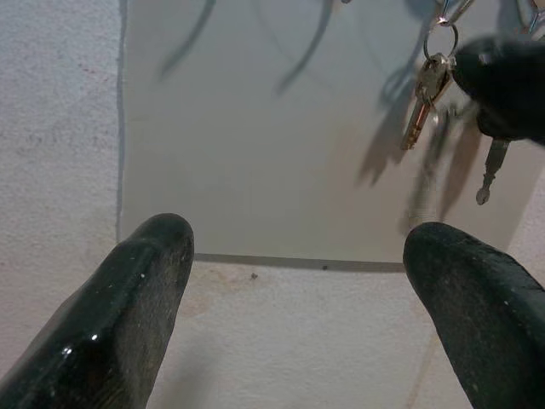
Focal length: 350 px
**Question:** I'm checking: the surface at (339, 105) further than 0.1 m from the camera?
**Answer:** yes

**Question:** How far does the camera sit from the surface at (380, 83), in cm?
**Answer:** about 21.0 cm

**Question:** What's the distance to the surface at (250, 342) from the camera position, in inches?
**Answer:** about 10.7 in

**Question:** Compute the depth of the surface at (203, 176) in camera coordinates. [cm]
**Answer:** about 21.1 cm

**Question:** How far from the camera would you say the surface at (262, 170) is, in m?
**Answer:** about 0.217 m

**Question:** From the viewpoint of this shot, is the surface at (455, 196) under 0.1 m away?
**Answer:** no

